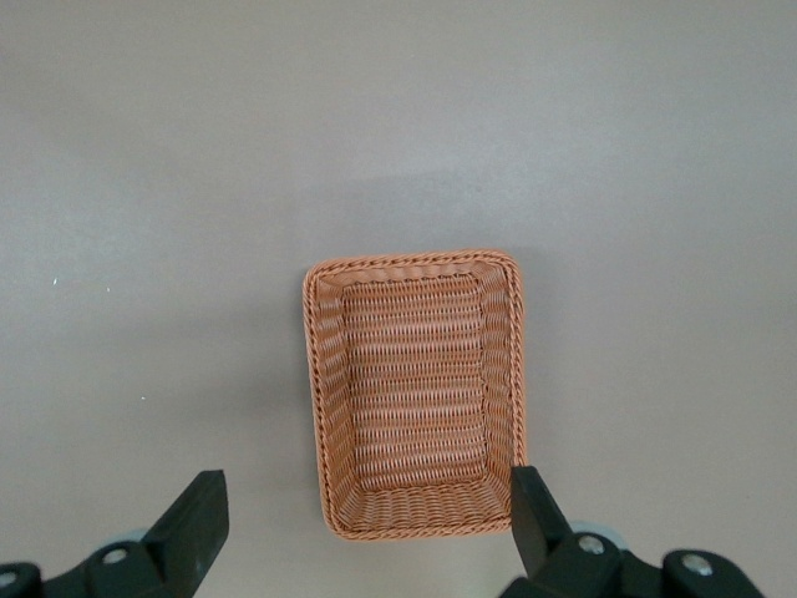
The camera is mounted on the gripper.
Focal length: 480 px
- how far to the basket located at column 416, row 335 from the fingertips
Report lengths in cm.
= 43.5
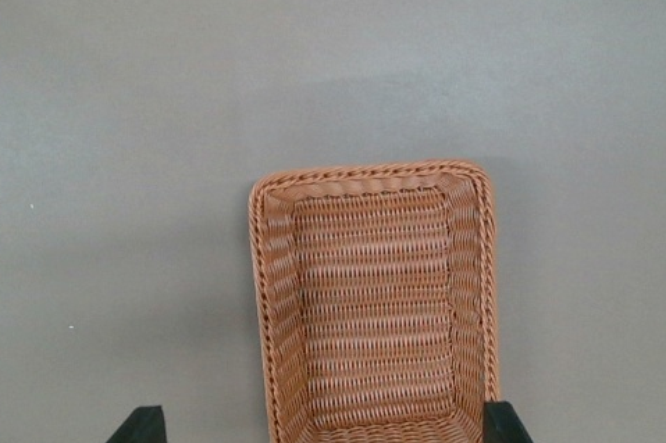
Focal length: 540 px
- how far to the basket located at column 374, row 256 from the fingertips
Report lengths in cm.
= 43.5
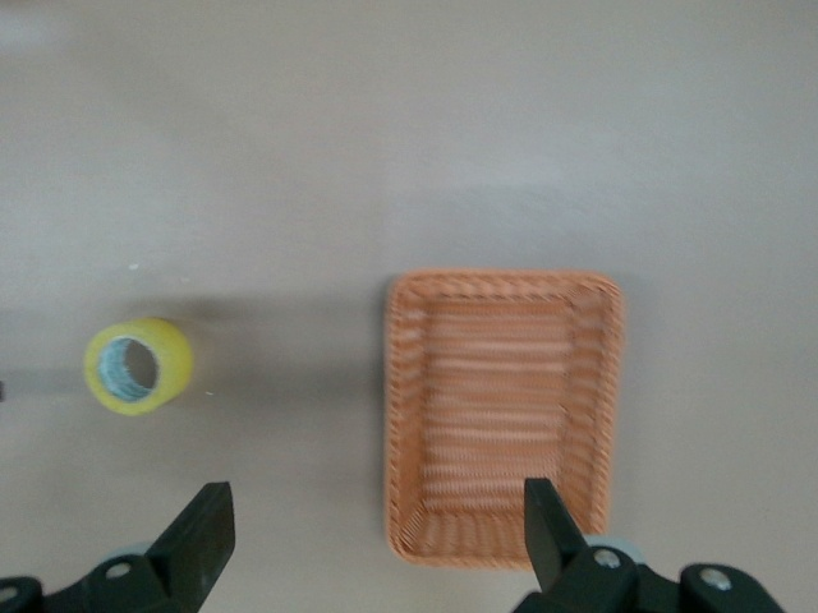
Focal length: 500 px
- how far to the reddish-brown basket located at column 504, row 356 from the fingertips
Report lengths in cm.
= 43.4
